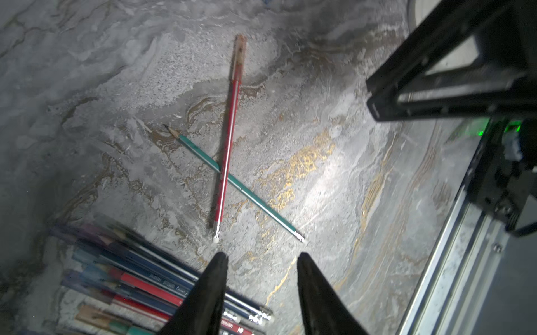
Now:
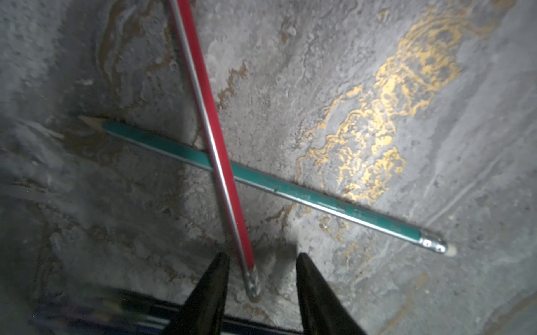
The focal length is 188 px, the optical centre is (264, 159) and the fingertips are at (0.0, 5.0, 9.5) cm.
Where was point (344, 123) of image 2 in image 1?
[275, 172]
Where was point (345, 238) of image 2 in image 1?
[264, 226]
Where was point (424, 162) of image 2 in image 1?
[301, 198]
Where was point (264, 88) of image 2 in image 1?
[249, 147]
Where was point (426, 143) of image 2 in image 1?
[303, 190]
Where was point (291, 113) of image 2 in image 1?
[257, 160]
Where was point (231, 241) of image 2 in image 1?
[210, 211]
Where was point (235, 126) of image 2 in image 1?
[233, 157]
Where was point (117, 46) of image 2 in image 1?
[199, 110]
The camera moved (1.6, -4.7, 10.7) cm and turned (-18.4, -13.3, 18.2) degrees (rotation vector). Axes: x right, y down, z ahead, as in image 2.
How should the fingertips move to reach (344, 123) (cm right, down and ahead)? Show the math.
In image 1: (275, 172)
Lens distortion: small
Without the rotation = (275, 172) rotated by (18.4, 13.3, -18.2) degrees = (315, 99)
Shift in x = 315 - 344 = -29 px
Pixels from centre = 315 - 264 = 51 px
Depth = (focal length × move right - pixels from centre × move ahead) / shift = (188 × 1.6 - 51 × 10.7) / (-29) = (300.8 - 545.7) / (-29) = -244.9 / (-29) = 8.4 cm
Right of the camera = (x - centre x) × depth / focal length = (344 - 264) × 8.4 / 188 = 3.6 cm
Down from the camera = (y - centre y) × depth / focal length = (123 - 159) × 8.4 / 188 = -1.6 cm
From the fingertips = (right, down, depth) - fingertips = (3.6, -1.6, 8.4) - (0.0, 5.0, 9.5) = (3.6, -6.6, -1.1) cm
Between the fingers? no
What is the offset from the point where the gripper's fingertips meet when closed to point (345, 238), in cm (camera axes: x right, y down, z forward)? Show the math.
In image 1: (264, 226)
Lens distortion: small
Without the rotation = (264, 226) rotated by (18.4, 13.3, -18.2) degrees = (318, 155)
Shift in y = 155 - 238 = -83 px
Pixels from centre = 155 - 159 = -4 px
Depth = (focal length × move down - pixels from centre × move ahead) / shift = (188 × (-4.7) - (-4) × 10.7) / (-83) = (-883.6 - (-42.8)) / (-83) = -840.8 / (-83) = 10.1 cm
Right of the camera ≈ 4.4 cm
Down from the camera ≈ 4.0 cm
From the fingertips = (right, down, depth) - fingertips = (4.4, 4.0, 10.1) - (0.0, 5.0, 9.5) = (4.4, -1.0, 0.6) cm
Between the fingers? maybe
